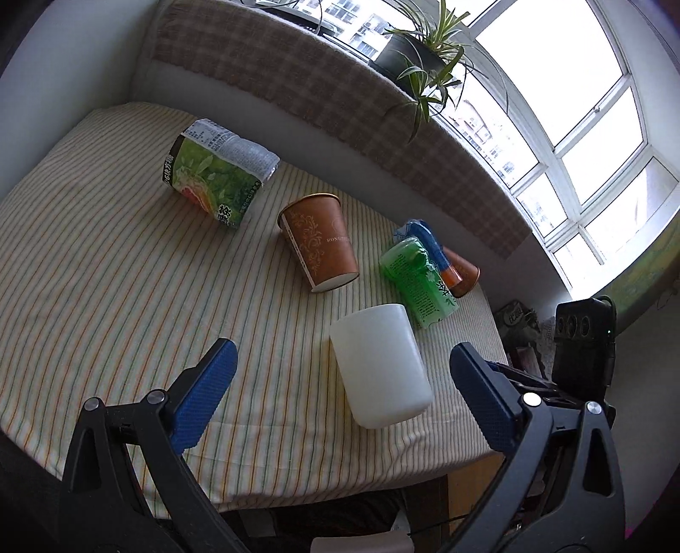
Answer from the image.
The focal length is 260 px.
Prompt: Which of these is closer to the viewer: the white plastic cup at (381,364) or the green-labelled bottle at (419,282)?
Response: the white plastic cup

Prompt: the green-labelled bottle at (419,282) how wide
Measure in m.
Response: ~0.058 m

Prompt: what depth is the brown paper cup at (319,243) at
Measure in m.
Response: ~0.241 m

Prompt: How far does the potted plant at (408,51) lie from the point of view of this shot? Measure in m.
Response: ~0.368 m

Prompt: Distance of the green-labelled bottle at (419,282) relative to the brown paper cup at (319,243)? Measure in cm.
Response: ~15.0 cm

